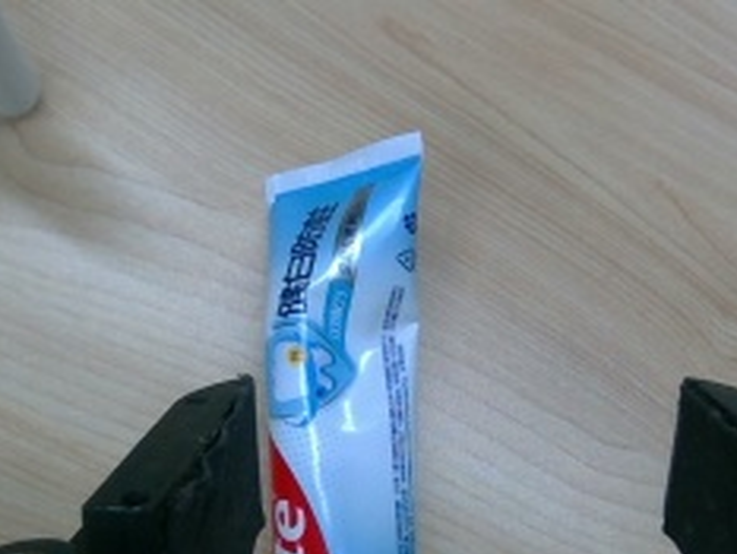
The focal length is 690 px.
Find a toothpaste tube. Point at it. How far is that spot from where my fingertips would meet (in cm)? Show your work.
Where the fingertips would meet: at (461, 419), depth: about 11.2 cm
Toothpaste tube: at (340, 201), depth: about 20.9 cm
Forward = object depth - fingertip depth = 20.9 - 11.2 = 9.7 cm
Right of the fingertips: about -2.9 cm
Down from the fingertips: about -6.1 cm
Straight-line distance = sqrt(forward^2 + right^2 + down^2) = sqrt(9.7^2 + (-2.9)^2 + (-6.1)^2) = 11.8 cm
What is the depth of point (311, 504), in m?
0.182
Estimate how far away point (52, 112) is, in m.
0.220
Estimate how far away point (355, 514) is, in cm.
18.6
